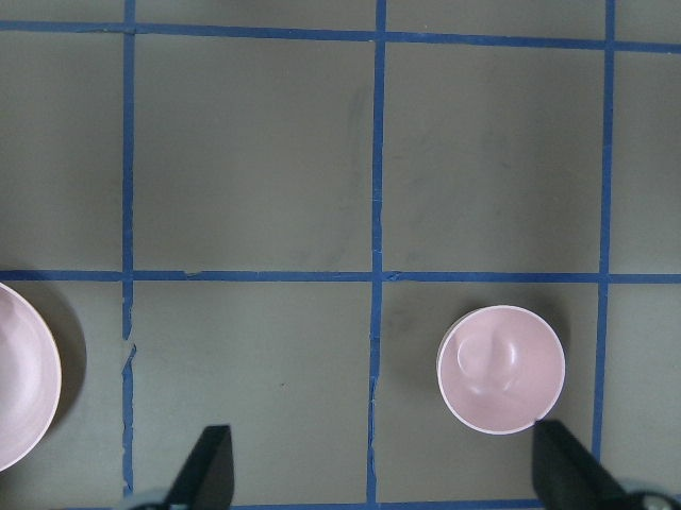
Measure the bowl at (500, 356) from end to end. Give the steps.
Real size: about 12.1 cm
Opposite edges: (500, 305), (500, 434)
Apparent size = 434 - 305 = 129 px
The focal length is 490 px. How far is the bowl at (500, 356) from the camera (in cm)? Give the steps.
Distance from the camera = focal length * real size / apparent size = 490 * 12.1 / 129 = 46.0 cm
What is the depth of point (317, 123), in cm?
48.3
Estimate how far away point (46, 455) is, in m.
0.482
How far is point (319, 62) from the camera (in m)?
0.480
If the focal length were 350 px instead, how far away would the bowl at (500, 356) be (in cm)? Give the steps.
Distance from the camera = focal length * real size / apparent size = 350 * 12.1 / 129 = 32.8 cm
